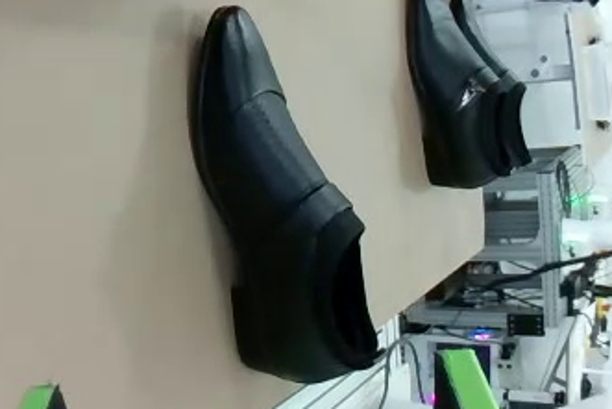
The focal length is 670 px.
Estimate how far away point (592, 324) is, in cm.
260.8
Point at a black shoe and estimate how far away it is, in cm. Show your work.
Pixel: (300, 304)
Opposite edges: (236, 7), (322, 380)
Span in pixels = √((322 - 236)² + (380 - 7)²) = 383 px
Actual span ≈ 26.3 cm
Distance = focal length × actual span / span in pixels = 670 × 26.3 / 383 = 46.0 cm
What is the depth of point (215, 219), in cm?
47.5
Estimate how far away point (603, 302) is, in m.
2.617
